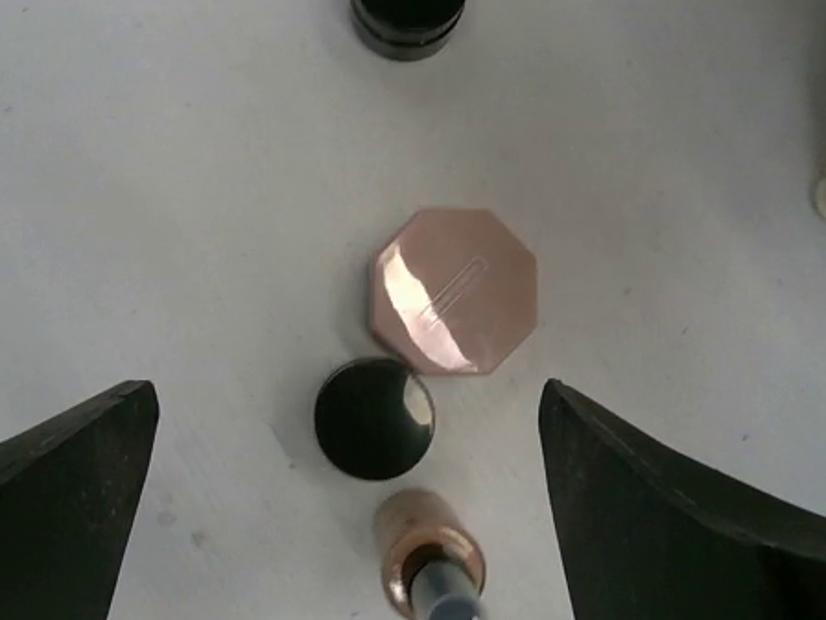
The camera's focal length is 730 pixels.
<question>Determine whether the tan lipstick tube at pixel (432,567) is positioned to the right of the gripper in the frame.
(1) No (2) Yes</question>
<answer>(2)</answer>
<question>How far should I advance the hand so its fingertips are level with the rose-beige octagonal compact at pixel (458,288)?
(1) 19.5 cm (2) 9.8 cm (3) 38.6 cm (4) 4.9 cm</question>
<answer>(2)</answer>
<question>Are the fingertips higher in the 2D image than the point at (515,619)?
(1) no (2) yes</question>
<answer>(2)</answer>
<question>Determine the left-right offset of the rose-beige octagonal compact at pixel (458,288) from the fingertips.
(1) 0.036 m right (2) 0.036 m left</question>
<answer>(1)</answer>
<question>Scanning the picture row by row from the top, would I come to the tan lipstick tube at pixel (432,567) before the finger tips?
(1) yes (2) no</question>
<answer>(2)</answer>
